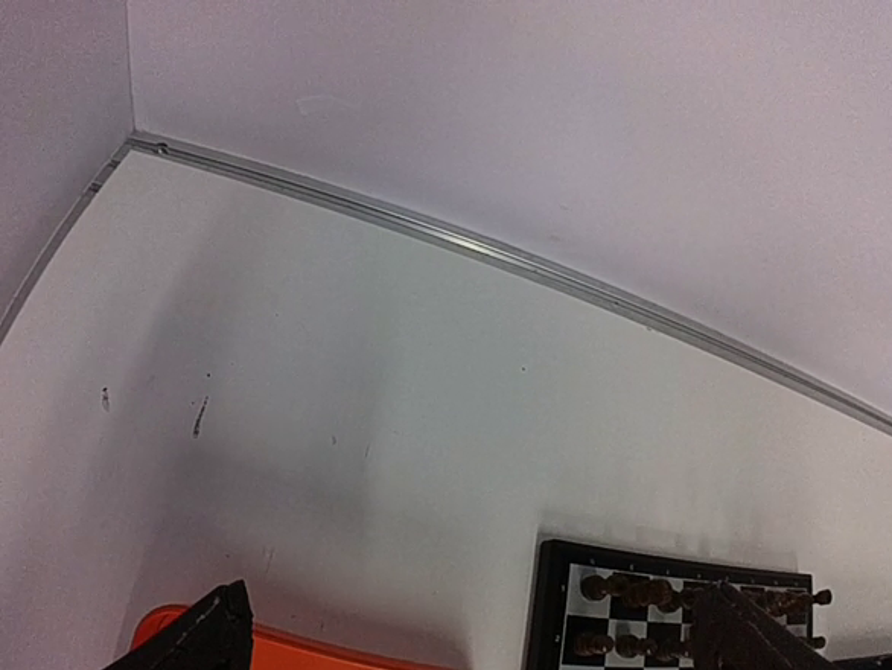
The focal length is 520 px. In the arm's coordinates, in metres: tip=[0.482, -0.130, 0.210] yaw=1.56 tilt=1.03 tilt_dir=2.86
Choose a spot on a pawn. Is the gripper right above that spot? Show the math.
Pawn: pixel (589, 646)
Where the gripper would land: (326, 624)
Offset right in the image ≈ 0.146 m
Offset up in the image ≈ -0.011 m
Image right, in the arm's axes = (cos(yaw), sin(yaw)) = (cos(1.56), sin(1.56)) = (0.011, 1.000)
Image up, in the arm's axes = (-sin(yaw), cos(yaw)) = (-1.000, 0.011)
Move = offset right × image right + offset up × image up = 0.146 × (0.011, 1.000) + (-0.011) × (-1.000, 0.011) = (0.013, 0.146) m
Target = tip + move = (0.482, -0.130) + (0.013, 0.146) = (0.495, 0.016) m
Distance to move = √(0.013² + 0.146²) = 0.147 m
Lined up (within 0.02 m)? 0.147 ≥ 0.02, so no
